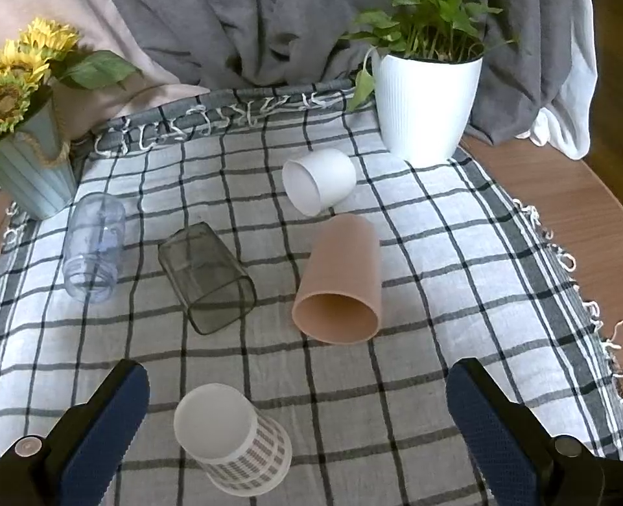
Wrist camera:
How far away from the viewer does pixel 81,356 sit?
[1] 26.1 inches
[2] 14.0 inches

2

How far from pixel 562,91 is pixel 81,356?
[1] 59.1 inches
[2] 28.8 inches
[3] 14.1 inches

2

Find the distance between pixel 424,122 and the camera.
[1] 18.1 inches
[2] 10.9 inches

1

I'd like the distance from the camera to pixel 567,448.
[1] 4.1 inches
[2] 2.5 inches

2

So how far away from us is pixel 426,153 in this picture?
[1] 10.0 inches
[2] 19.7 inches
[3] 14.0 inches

2

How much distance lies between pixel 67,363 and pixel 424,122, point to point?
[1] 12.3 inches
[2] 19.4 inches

2

